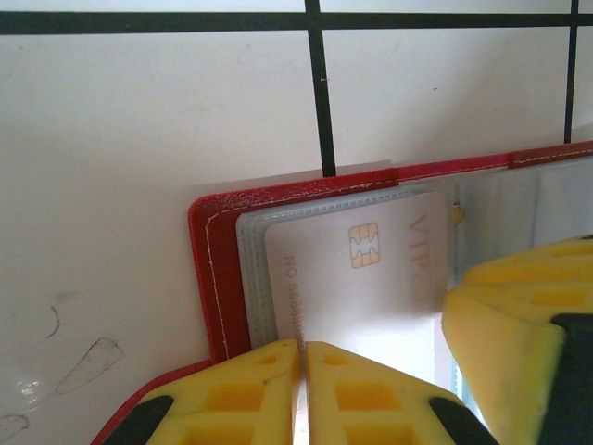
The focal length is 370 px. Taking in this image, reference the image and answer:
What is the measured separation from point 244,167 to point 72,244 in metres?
0.041

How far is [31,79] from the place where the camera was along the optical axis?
6.9 cm

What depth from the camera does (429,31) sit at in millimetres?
102

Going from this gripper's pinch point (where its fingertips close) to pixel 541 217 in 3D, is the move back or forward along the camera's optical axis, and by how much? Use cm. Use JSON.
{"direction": "forward", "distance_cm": 2.7}

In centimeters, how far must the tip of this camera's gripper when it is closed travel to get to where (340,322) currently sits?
1.4

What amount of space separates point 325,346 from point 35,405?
0.065 metres

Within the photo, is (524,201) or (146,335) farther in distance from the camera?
(524,201)

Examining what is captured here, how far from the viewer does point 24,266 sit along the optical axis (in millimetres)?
74

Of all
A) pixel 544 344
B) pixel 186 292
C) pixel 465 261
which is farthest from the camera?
pixel 465 261

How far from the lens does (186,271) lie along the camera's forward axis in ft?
0.285

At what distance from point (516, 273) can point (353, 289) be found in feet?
0.143

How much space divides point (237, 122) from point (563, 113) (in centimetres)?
12.0

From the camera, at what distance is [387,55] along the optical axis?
0.098m

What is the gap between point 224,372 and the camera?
0.239 feet

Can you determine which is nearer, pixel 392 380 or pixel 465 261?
pixel 392 380

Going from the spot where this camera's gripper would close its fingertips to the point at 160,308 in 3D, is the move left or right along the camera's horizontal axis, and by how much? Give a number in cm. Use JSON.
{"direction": "left", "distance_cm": 3.3}

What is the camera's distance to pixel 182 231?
0.278ft

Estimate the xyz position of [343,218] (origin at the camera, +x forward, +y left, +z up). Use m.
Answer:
(0.094, -0.012, 0.002)

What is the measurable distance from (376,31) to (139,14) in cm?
5.8

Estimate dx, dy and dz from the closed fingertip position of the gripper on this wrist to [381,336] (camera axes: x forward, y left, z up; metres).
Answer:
(0.011, -0.023, 0.002)

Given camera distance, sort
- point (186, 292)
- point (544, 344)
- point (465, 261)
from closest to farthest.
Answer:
point (544, 344) → point (186, 292) → point (465, 261)

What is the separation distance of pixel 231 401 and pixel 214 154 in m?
0.053

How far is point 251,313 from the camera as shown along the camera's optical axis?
9.0 centimetres

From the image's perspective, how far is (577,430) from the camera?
0.065 meters

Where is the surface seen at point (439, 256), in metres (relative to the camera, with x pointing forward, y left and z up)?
(0.108, -0.043, -0.009)

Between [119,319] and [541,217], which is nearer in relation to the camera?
[119,319]

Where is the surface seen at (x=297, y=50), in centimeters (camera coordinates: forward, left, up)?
(8.8, -0.1, 4.2)
